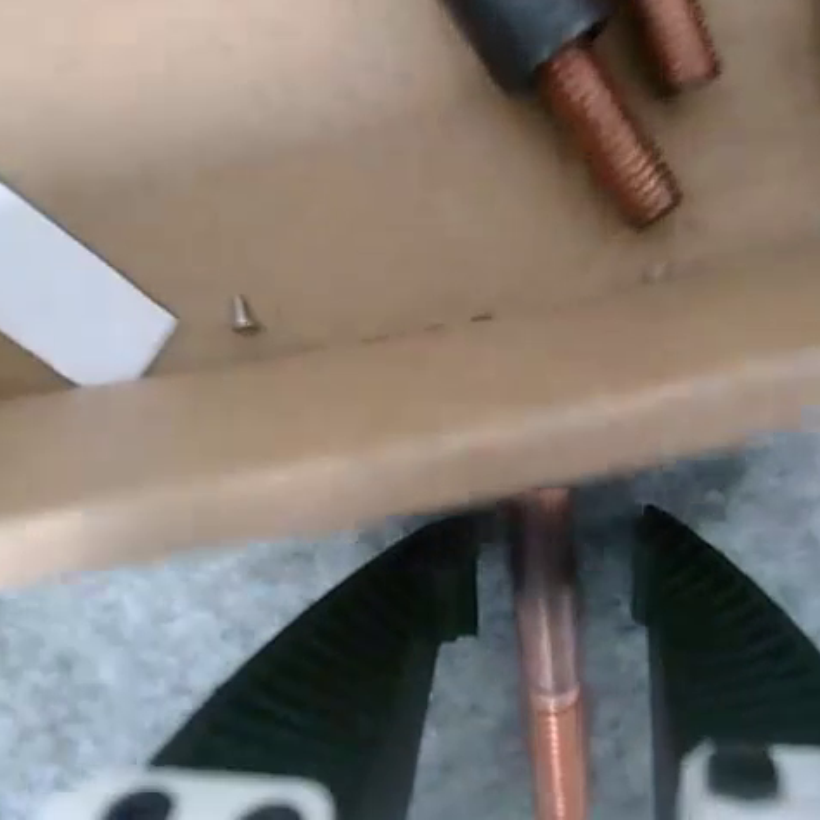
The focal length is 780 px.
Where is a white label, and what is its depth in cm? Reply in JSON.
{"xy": [57, 284], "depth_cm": 11.2}
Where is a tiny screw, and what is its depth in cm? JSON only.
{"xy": [241, 312], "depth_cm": 11.4}
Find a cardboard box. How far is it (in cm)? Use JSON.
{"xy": [492, 424], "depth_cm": 5.3}
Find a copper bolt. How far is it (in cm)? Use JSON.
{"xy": [545, 684], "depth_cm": 12.0}
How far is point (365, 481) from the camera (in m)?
0.052
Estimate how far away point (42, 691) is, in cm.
12.8
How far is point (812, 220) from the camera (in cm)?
11.6
